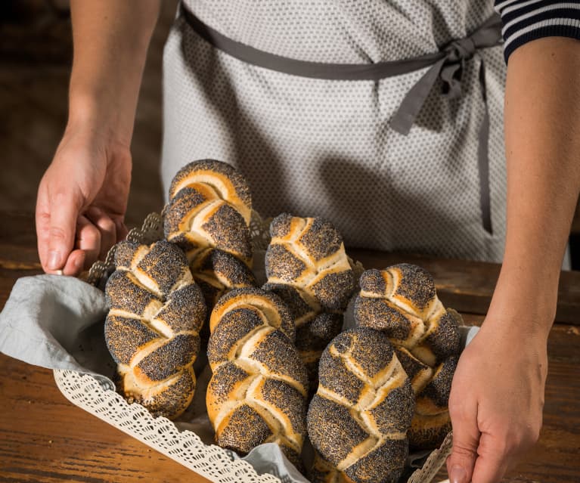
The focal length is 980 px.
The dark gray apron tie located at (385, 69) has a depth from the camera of 110 centimeters.
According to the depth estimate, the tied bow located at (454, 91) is 112 centimeters from the camera.
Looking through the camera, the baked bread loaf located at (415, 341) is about 91 centimeters away.
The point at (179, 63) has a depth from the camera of 120 centimeters.
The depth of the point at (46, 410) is 96 centimeters.
